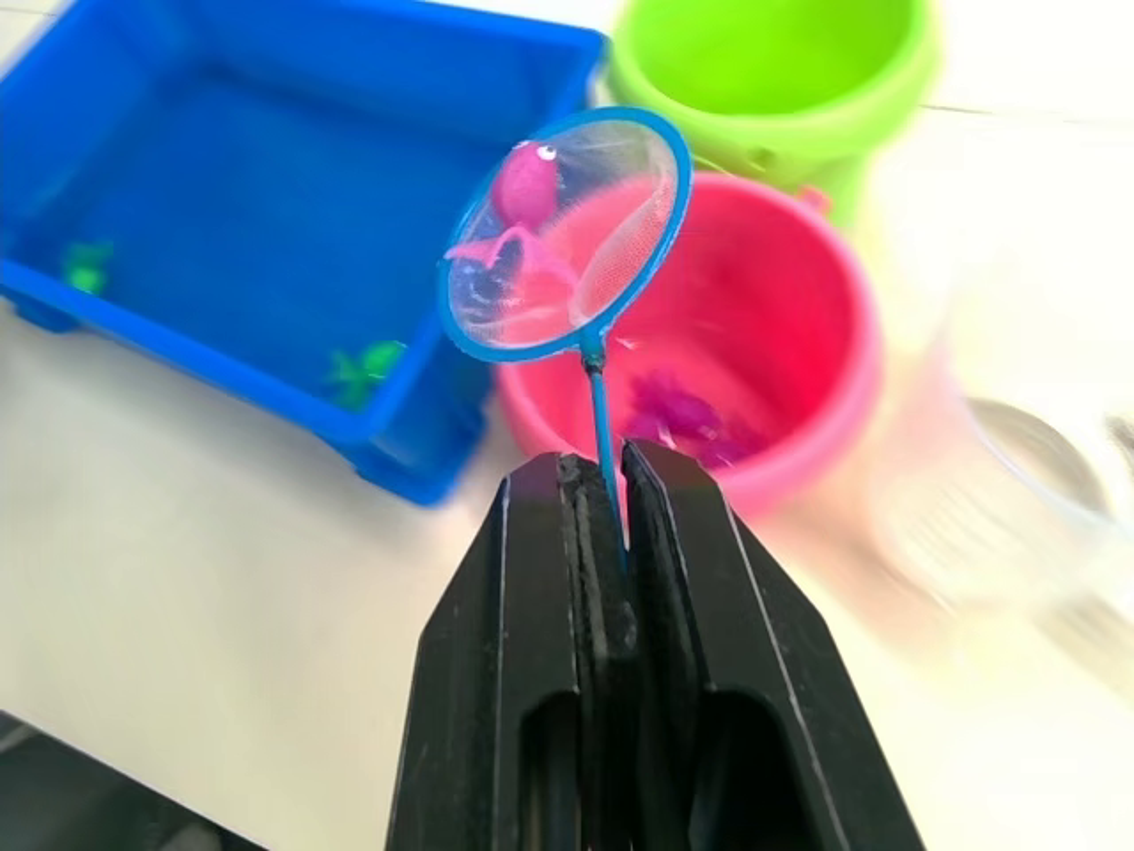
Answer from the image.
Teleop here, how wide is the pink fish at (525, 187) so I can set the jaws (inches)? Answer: 0.7
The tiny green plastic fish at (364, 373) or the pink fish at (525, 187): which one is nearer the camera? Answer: pink fish
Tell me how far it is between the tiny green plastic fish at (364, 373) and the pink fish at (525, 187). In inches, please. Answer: 6.1
